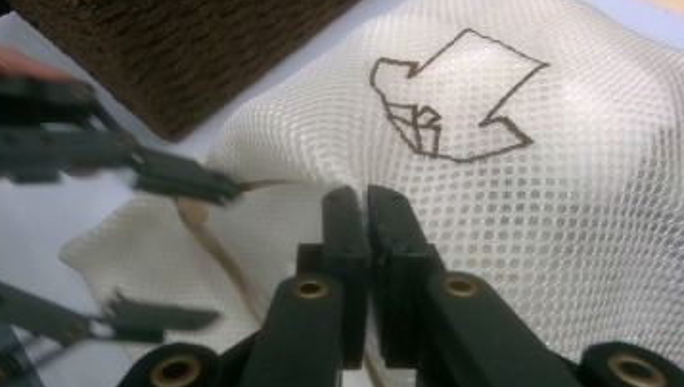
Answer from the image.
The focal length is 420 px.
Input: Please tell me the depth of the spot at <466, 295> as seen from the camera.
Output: I'd estimate 2.6 inches.
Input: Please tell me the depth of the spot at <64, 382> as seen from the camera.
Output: I'd estimate 8.6 inches.
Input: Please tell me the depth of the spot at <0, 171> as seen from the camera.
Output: I'd estimate 5.0 inches.
